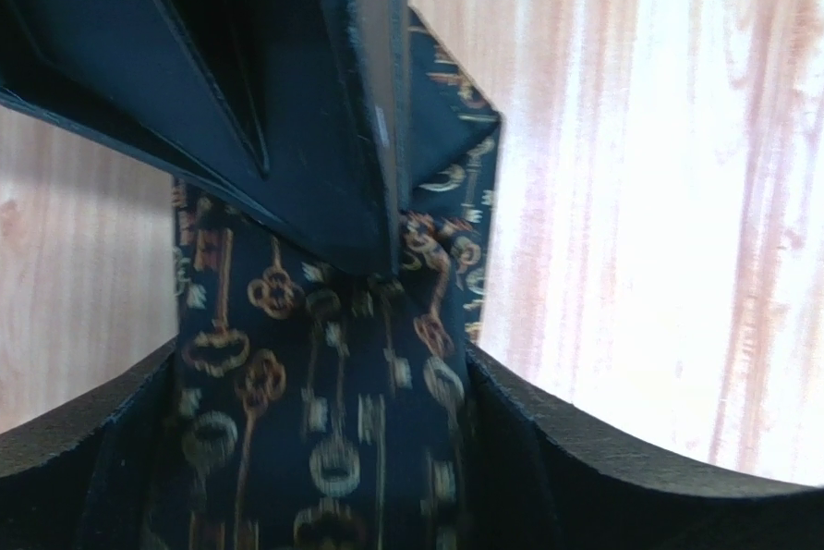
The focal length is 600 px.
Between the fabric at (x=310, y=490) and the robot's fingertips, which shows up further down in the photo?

the fabric at (x=310, y=490)

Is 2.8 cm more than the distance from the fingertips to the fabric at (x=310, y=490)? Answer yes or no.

no

